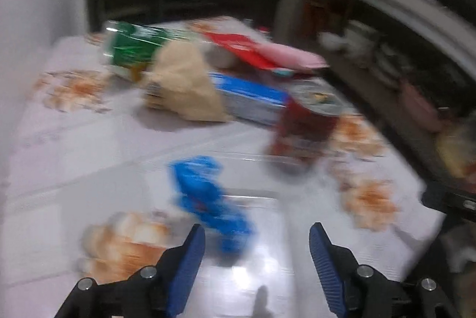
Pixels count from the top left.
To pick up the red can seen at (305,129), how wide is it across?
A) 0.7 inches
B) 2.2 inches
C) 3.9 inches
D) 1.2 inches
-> B
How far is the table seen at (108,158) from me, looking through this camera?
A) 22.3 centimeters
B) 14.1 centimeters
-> A
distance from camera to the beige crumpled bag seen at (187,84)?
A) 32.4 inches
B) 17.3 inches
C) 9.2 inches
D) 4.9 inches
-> C
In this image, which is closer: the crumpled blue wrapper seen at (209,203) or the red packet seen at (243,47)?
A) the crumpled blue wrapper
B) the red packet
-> A
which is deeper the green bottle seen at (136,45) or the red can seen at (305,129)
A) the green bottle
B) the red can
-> A
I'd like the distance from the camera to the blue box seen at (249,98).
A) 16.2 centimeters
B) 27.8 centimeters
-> B
